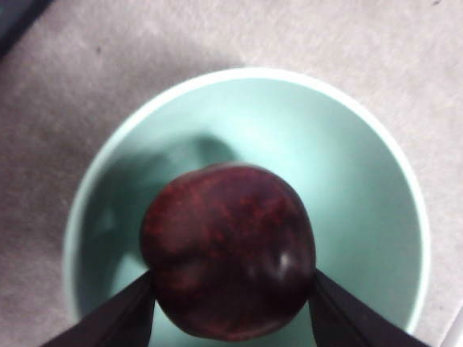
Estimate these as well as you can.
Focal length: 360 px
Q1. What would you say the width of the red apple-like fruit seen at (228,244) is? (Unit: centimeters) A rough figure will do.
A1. 5 centimetres, roughly.

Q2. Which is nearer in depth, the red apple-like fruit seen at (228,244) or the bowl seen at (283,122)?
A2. the red apple-like fruit

